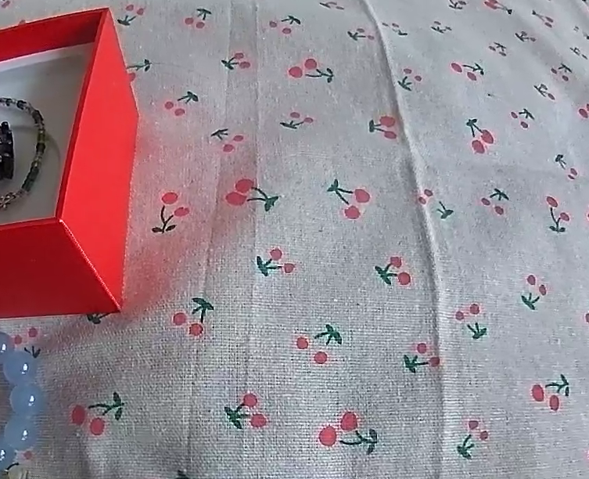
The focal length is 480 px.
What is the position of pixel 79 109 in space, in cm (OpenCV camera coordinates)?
(-5.6, -3.9, 12.0)

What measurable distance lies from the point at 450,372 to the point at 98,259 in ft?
0.382

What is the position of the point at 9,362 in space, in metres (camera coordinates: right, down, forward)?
(-0.097, 0.038, 0.139)

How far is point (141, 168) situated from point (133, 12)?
0.099m

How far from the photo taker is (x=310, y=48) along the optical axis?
0.214m

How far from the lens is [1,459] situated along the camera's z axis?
124 mm

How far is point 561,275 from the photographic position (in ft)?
0.571

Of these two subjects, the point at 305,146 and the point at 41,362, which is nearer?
the point at 41,362

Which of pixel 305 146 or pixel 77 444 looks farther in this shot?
pixel 305 146

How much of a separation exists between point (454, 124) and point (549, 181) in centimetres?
4.9

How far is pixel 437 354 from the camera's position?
0.154m

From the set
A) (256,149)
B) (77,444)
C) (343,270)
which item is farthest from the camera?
(256,149)

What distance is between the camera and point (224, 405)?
13.8 centimetres

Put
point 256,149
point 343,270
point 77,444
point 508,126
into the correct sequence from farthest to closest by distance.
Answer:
1. point 508,126
2. point 256,149
3. point 343,270
4. point 77,444

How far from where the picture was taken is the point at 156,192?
0.175 meters

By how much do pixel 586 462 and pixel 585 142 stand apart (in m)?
0.153

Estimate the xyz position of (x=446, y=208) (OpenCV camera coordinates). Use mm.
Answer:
(58, -14, 180)

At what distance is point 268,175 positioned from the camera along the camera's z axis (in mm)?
178

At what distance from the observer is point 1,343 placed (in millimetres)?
142

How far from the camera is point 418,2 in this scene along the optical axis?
0.250 m

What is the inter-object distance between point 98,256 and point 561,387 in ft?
0.539

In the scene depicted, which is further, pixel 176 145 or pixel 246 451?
pixel 176 145

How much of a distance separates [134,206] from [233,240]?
0.041 metres
